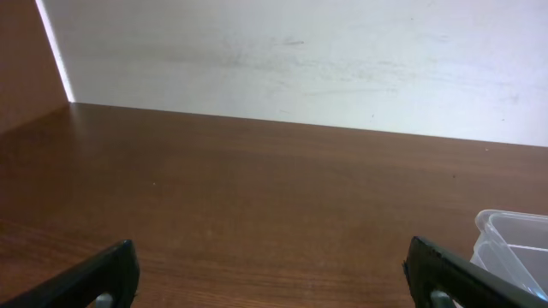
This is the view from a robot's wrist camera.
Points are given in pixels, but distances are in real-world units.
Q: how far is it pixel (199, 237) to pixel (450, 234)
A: 31.2 centimetres
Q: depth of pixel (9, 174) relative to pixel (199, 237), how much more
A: 8.0 centimetres
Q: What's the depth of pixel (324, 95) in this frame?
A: 59.2 centimetres
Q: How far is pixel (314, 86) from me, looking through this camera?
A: 58.5 centimetres
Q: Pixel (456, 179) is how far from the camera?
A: 46.4 centimetres
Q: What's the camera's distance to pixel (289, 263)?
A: 29.7 centimetres
